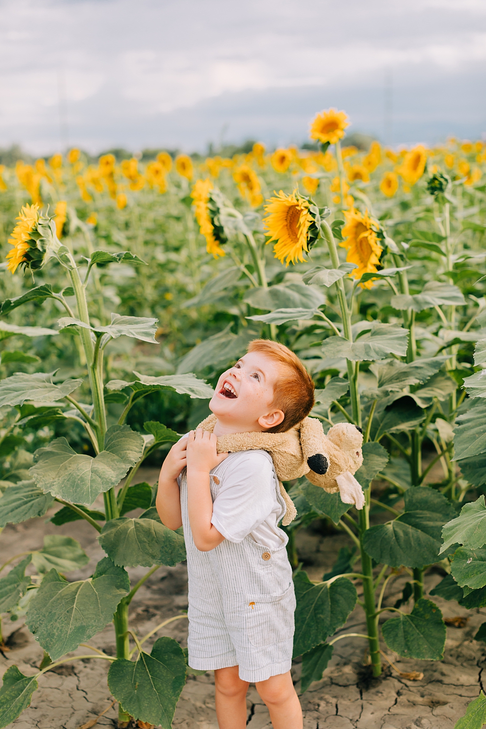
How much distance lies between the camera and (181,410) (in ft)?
13.9

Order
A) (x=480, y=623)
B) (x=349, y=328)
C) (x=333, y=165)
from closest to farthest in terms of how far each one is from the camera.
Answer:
(x=349, y=328)
(x=480, y=623)
(x=333, y=165)

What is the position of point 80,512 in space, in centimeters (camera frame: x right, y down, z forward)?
(-46, 42, 184)

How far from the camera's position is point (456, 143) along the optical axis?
9789 mm

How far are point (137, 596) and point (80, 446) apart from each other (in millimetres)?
1518

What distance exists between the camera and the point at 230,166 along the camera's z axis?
760 cm

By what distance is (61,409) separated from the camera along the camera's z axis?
1916 millimetres

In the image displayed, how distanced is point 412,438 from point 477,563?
2.51 ft

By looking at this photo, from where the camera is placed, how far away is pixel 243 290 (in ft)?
9.80

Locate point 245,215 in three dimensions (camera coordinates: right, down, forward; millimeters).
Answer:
(9, -609, 2666)

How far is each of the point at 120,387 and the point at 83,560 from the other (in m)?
0.66

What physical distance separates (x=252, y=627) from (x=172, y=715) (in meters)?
0.41

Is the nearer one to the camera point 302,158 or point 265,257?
point 265,257

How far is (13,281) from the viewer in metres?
5.32

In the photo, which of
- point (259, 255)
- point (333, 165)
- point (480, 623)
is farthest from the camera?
point (333, 165)

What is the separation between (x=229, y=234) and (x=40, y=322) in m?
2.33

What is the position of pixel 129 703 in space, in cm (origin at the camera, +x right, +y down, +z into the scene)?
(-29, 85, 164)

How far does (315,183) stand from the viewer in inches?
184

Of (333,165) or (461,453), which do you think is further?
(333,165)

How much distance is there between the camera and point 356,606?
251cm

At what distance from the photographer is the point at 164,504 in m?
1.49

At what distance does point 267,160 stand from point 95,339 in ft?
19.7

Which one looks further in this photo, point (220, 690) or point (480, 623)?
point (480, 623)
